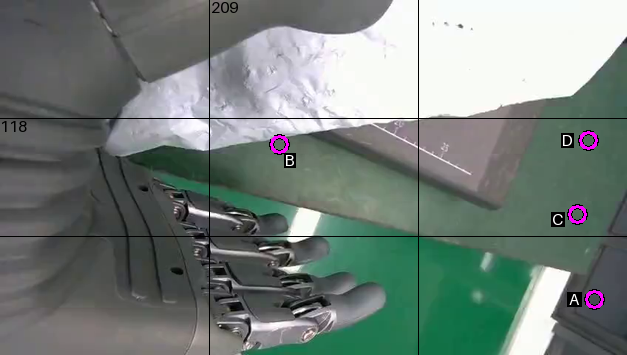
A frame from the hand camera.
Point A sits one hundred seventy-five centimetres from the camera.
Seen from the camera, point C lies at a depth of forty-one centimetres.
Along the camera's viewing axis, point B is twenty-one centimetres out.
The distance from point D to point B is thirty-nine centimetres.
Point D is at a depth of thirty-seven centimetres.
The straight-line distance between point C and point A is one hundred ninety-one centimetres.
